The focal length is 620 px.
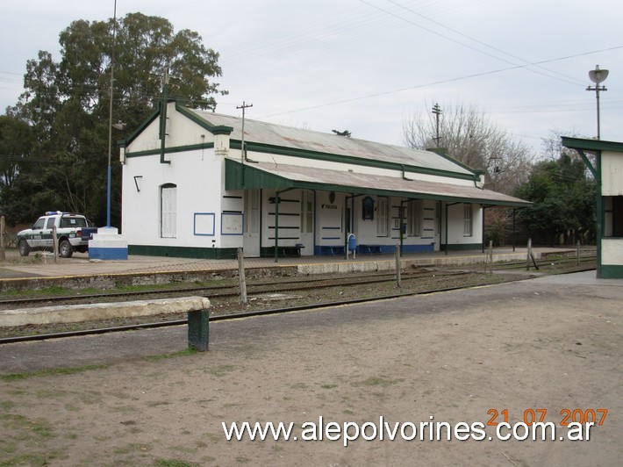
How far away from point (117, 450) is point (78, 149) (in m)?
45.9

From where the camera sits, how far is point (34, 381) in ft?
19.2

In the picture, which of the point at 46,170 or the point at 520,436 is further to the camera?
the point at 46,170

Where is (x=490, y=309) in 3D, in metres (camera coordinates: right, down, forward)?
(3.49, 1.48, 12.06)

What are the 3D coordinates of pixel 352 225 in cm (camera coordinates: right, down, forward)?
(191, -39, 2905)

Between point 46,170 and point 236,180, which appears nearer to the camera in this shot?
point 236,180

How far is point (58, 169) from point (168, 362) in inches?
1630

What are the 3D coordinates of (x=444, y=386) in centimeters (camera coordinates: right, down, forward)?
(140, 162, 655)

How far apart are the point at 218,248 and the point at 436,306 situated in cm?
1302

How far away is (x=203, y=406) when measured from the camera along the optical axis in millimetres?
5520

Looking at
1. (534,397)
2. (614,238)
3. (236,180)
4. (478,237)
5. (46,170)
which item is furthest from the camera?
(46,170)

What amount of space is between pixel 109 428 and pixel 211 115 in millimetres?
23529

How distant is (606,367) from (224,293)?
9.05m

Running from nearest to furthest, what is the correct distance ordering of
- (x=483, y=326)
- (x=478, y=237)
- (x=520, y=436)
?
(x=520, y=436), (x=483, y=326), (x=478, y=237)

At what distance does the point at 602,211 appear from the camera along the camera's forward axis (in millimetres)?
19078

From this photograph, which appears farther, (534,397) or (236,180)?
(236,180)

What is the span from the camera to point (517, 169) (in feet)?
204

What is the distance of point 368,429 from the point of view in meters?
5.29

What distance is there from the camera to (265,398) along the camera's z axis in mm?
5863

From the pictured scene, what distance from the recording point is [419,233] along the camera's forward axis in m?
33.6

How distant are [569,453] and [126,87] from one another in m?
44.4

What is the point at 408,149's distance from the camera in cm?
3872

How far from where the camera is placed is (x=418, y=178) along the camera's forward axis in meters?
34.1
